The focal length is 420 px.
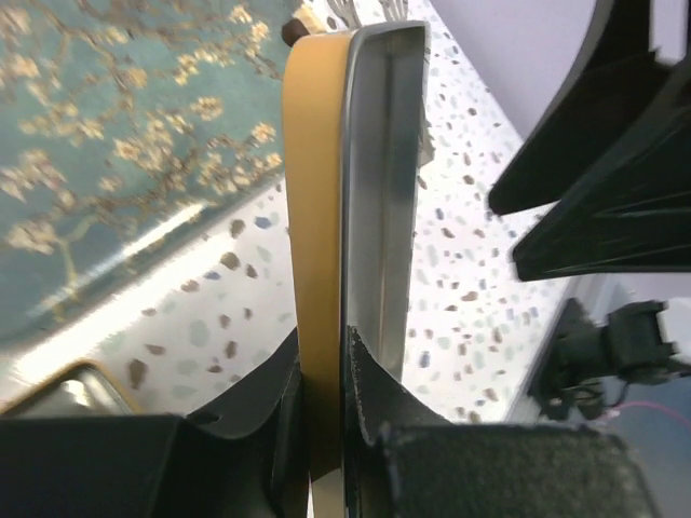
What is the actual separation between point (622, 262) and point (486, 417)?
35.6 cm

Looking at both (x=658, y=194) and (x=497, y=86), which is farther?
(x=497, y=86)

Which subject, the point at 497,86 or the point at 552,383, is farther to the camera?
the point at 497,86

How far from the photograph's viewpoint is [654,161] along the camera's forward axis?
130 mm

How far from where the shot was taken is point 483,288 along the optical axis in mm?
528

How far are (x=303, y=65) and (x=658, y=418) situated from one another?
0.833 m

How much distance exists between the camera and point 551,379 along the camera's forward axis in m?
0.533

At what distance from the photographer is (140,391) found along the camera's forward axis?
28.4cm

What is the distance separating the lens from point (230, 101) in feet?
1.281

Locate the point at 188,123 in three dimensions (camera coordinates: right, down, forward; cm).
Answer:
(-14.1, -11.9, 35.9)

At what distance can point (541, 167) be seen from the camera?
203 mm

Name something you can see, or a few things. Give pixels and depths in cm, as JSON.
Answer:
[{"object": "tray", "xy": [109, 194], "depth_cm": 30.6}]

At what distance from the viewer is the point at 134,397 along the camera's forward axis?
0.281 meters

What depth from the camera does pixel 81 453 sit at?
0.103ft

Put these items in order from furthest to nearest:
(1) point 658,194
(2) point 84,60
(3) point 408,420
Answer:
(2) point 84,60, (1) point 658,194, (3) point 408,420

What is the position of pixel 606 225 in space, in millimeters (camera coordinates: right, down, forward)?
(89, -13, 147)

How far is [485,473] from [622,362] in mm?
545

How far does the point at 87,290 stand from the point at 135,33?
227mm
